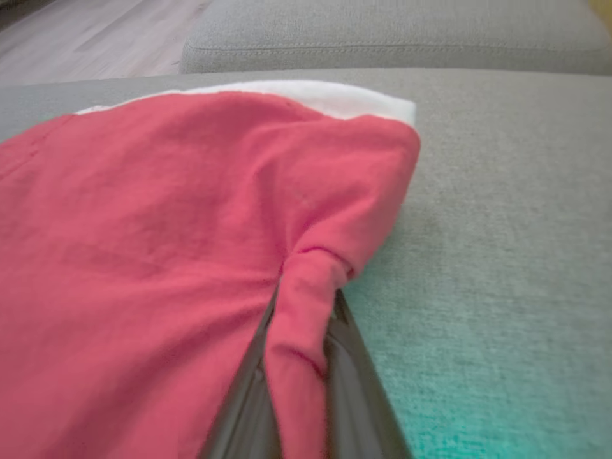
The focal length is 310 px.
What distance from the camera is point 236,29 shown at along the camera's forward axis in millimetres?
405

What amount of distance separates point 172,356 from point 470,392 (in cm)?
8.6

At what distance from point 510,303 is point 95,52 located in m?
1.726

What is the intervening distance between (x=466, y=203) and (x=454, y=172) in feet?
0.068

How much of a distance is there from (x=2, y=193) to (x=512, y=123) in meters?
0.242

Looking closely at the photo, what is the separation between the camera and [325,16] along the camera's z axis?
389 millimetres

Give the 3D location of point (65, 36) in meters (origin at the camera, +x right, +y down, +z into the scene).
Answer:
(-1.135, -0.914, 1.499)

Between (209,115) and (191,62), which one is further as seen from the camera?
(191,62)

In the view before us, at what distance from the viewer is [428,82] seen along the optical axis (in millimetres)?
222

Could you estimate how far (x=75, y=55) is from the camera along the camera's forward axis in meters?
1.328

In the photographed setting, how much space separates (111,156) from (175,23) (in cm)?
169.4

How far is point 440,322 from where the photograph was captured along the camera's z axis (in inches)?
3.96

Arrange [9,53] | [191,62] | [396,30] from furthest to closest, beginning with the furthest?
[9,53] > [191,62] > [396,30]

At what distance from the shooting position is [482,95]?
204 millimetres

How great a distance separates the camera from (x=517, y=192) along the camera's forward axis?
13.8 centimetres

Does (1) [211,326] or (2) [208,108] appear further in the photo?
(2) [208,108]

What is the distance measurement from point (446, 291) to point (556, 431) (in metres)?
0.048

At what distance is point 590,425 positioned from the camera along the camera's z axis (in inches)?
3.15

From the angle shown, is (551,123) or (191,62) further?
(191,62)

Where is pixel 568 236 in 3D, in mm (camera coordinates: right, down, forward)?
(103, 3, 121)

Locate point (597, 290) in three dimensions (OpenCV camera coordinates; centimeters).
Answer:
(10.2, 2.1, 10.6)

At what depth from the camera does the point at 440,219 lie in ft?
0.423

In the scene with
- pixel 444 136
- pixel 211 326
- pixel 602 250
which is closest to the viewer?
pixel 211 326
